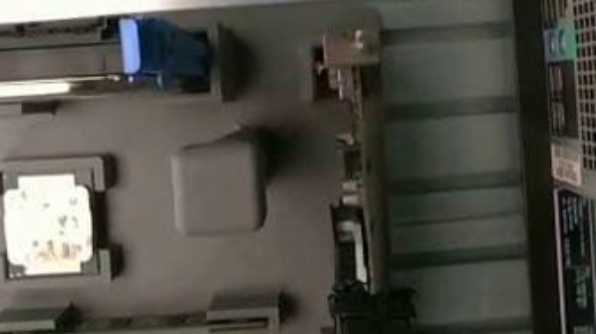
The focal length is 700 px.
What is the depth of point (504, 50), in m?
0.369
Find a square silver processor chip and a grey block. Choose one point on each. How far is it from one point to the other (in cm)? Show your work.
Square silver processor chip: pixel (47, 212), depth ≈ 34.9 cm
Grey block: pixel (217, 176), depth ≈ 22.6 cm
Offset across the image ≈ 11.0 cm
Depth offset = 34.9 - 22.6 = 12.3 cm
Total distance = √(offset across the image² + depth offset²) = √(11.0² + 12.3²) = 16.5 cm
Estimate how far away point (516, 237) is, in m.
0.371
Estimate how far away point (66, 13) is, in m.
0.368
